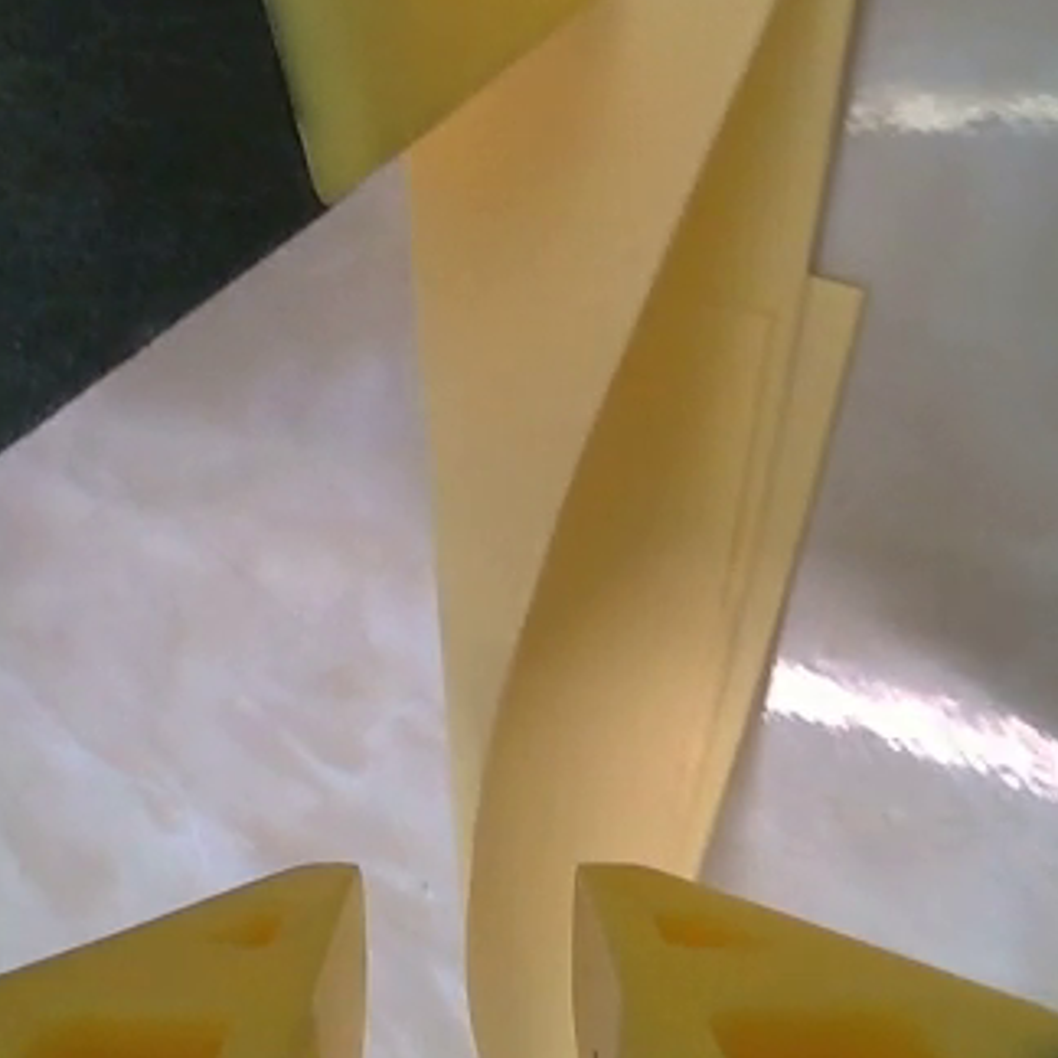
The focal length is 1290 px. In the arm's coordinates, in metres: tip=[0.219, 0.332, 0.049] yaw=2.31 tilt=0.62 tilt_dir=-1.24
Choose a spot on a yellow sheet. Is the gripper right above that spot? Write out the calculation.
Yellow sheet: at (635, 357)
Spot straight below the gripper: (699, 717)
Offset right in the image ≈ -0.008 m
Offset up in the image ≈ 0.036 m
Image right, in the arm's axes = (cos(yaw), sin(yaw)) = (cos(2.31), sin(2.31)) = (-0.674, 0.739)
Image up, in the arm's axes = (-sin(yaw), cos(yaw)) = (-0.739, -0.674)
Move = offset right × image right + offset up × image up = -0.008 × (-0.674, 0.739) + 0.036 × (-0.739, -0.674) = (-0.021, -0.030) m
Goal = tip + move = (0.219, 0.332) + (-0.021, -0.030) = (0.198, 0.302) m
Length of the move = √((-0.021)² + (-0.030)²) = 0.037 m
Lined up (within 0.02 m)? 0.037 ≥ 0.02, so no
